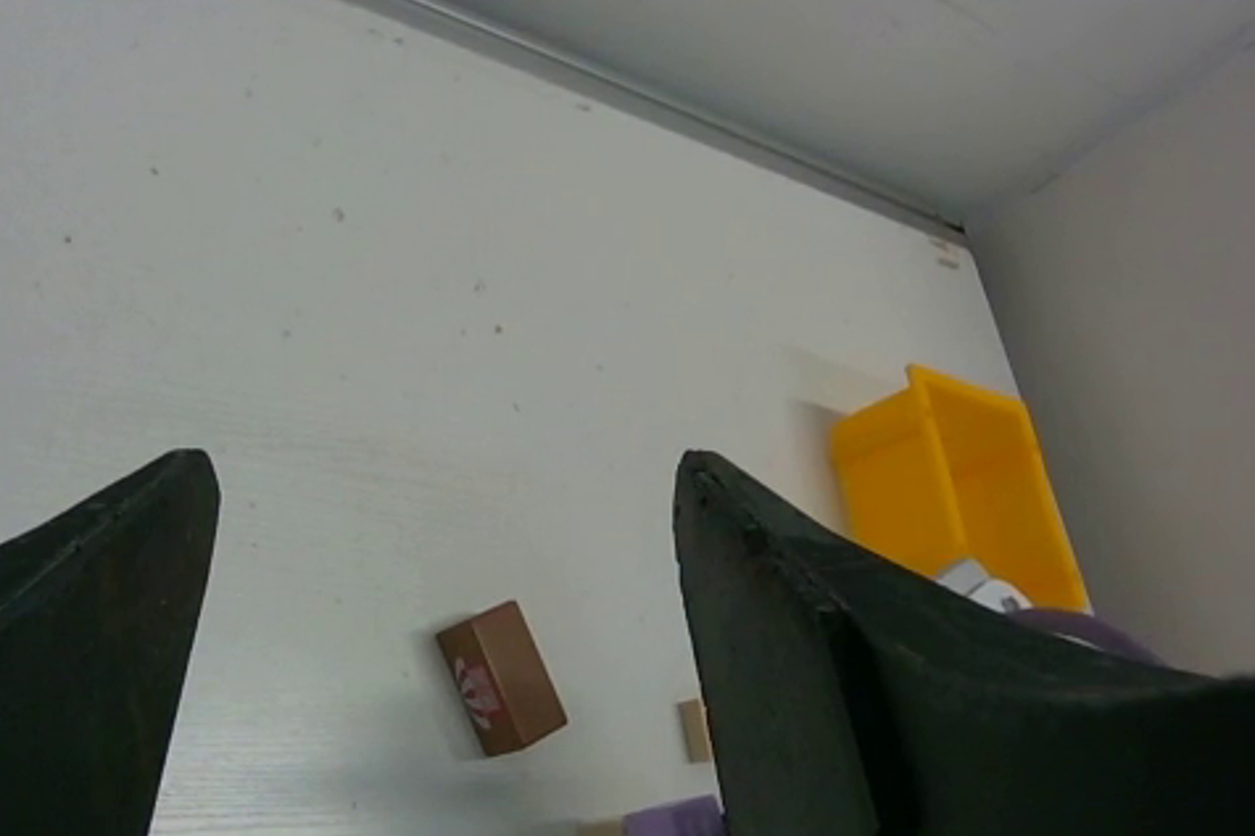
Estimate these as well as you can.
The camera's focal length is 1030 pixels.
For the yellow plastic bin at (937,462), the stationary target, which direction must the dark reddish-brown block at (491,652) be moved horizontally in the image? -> Right.
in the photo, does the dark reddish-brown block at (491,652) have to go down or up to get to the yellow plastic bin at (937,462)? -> Up.
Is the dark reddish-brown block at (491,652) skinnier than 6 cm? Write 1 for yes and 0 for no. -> 1
